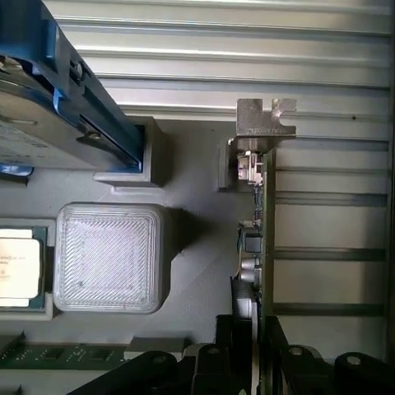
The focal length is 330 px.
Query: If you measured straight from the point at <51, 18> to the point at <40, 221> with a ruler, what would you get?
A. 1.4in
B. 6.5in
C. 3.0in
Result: B. 6.5in
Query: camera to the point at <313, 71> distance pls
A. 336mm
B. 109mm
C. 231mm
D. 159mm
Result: C. 231mm
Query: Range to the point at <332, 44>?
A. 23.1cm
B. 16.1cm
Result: A. 23.1cm
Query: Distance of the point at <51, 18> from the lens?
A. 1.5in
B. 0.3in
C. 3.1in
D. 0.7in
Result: C. 3.1in
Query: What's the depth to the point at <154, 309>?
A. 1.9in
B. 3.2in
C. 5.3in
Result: B. 3.2in
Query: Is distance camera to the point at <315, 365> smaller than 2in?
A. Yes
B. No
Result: B. No
